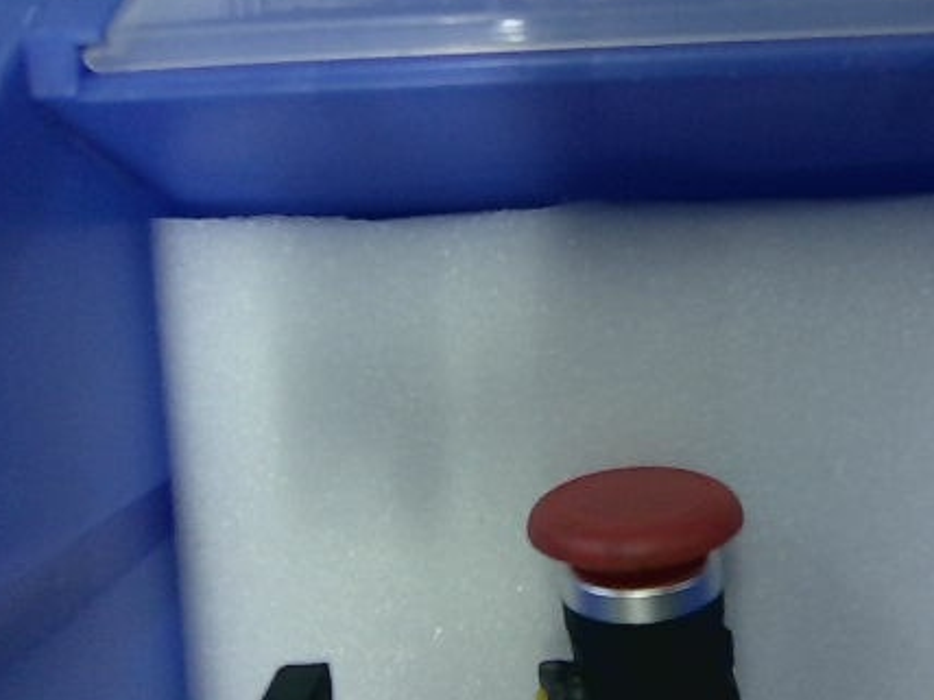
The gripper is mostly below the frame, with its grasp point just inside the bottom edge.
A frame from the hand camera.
Getting the TCP in line with the red button takes zero centimetres to the left and two centimetres up.
The side-to-side move that centers the gripper on the white foam is five centimetres to the left.
The along-axis distance from the fingertips to the red button works out to one centimetre.
In the gripper's frame, the white foam sits relative to its pointing line, up or down, at four centimetres up.
